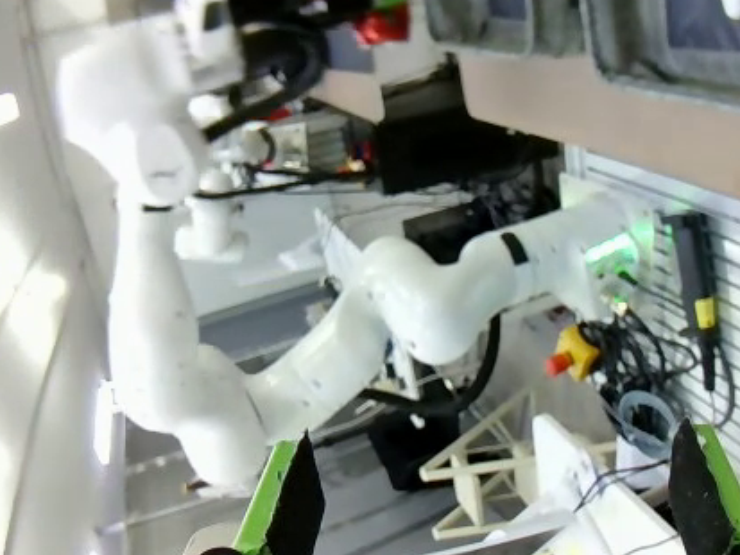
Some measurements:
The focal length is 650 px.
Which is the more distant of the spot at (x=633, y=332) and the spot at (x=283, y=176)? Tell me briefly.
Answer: The spot at (x=283, y=176), by depth.
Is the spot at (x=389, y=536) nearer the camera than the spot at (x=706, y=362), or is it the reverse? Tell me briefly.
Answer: Looks like the spot at (x=706, y=362).
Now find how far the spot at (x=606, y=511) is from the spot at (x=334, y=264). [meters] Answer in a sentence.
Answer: It comes to 1.95 m.
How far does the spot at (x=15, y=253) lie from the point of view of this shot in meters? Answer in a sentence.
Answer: The camera is 3.67 m from the spot at (x=15, y=253).
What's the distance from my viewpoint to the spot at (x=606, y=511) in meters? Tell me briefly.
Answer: Roughly 1.03 m from the viewpoint.
